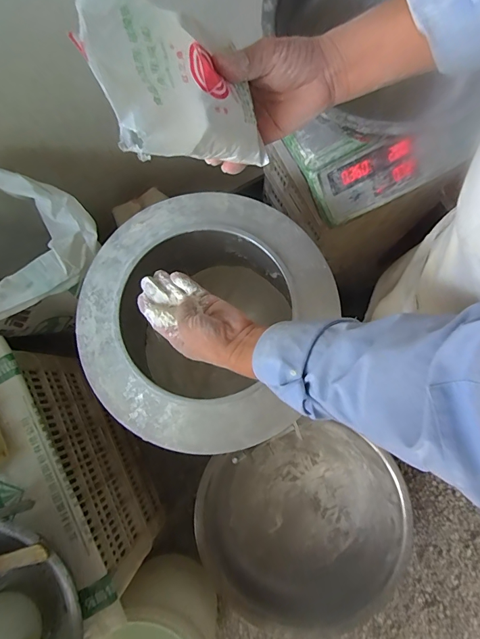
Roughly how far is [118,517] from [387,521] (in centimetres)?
72.3

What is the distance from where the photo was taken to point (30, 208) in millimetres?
758

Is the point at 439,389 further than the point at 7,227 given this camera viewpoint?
No

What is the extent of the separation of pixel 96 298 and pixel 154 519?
700 mm

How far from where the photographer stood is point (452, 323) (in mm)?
252

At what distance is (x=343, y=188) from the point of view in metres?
0.619

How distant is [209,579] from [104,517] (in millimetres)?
523

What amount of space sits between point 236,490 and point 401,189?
951mm

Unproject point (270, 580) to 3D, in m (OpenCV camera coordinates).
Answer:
(0.085, 0.740, 1.067)

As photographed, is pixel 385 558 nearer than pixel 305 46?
No

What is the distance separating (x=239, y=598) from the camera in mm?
1031

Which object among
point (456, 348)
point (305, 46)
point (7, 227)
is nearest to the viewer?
point (456, 348)

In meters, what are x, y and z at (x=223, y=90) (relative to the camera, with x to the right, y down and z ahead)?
(-0.013, -0.177, 0.291)

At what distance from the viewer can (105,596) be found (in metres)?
0.583

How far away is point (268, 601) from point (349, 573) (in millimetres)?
245

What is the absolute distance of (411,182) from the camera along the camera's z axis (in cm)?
64.1

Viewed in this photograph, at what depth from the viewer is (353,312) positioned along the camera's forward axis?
1.072 meters

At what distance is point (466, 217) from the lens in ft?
0.889

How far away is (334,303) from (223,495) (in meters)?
0.868

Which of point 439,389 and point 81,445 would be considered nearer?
point 439,389

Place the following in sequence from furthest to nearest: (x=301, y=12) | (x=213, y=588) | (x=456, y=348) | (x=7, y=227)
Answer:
1. (x=213, y=588)
2. (x=7, y=227)
3. (x=301, y=12)
4. (x=456, y=348)

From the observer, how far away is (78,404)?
0.844 meters

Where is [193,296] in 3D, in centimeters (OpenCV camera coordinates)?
(-5.5, -2.7, 44.3)
